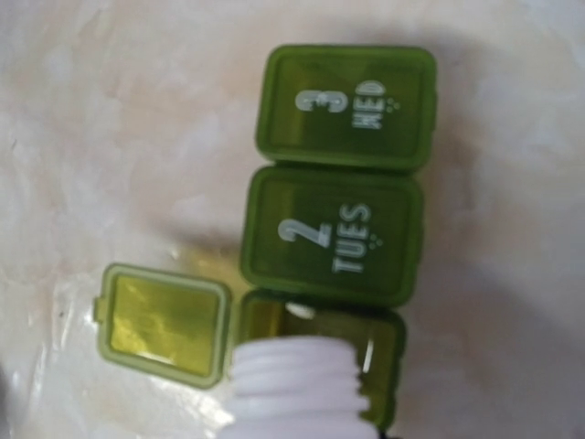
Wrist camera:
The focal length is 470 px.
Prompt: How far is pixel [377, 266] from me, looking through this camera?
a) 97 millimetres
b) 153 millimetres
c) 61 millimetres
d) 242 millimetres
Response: a

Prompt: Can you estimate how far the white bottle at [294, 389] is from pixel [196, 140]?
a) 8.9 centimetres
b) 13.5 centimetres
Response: a

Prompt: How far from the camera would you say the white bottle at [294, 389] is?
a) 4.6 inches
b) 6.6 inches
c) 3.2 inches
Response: c

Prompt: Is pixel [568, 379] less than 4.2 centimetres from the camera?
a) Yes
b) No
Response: b

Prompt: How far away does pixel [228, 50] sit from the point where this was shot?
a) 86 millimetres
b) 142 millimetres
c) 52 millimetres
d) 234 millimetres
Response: b

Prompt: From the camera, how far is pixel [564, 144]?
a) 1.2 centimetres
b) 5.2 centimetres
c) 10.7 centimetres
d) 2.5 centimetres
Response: c

